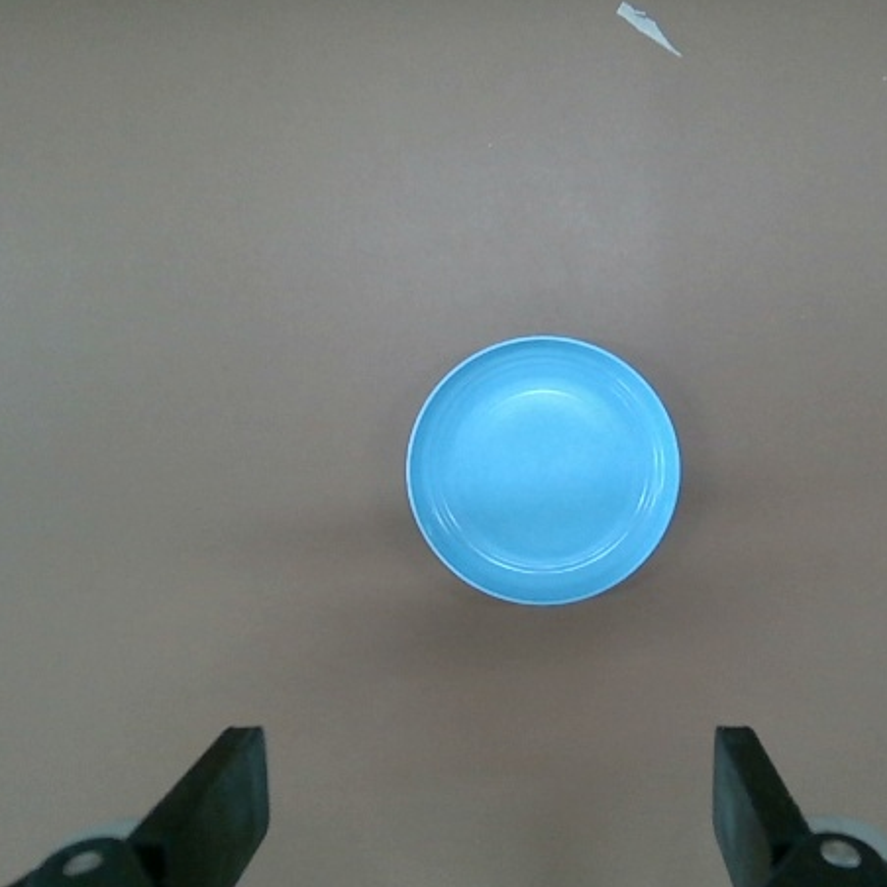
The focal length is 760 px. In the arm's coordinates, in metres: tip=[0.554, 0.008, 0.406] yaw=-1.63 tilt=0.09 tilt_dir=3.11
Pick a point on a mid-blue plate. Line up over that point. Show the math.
Mid-blue plate: at (542, 469)
Going straight down, the gripper lands at: (524, 443)
Gap right in the image ≈ 0.013 m
Gap up in the image ≈ -0.020 m
Image right, in the arm's axes = (cos(yaw), sin(yaw)) = (cos(-1.63), sin(-1.63)) = (-0.059, -0.998)
Image up, in the arm's axes = (-sin(yaw), cos(yaw)) = (0.998, -0.059)
Move = gap right * image right + gap up * image up = 0.013 * (-0.059, -0.998) + (-0.020) * (0.998, -0.059) = (-0.021, -0.012) m
New position = tip + move = (0.554, 0.008) + (-0.021, -0.012) = (0.533, -0.004) m
Distance to move = sqrt((-0.021)^2 + (-0.012)^2) = 0.024 m
Already lined up (within 0.02 m)? 0.024 >= 0.02, so no
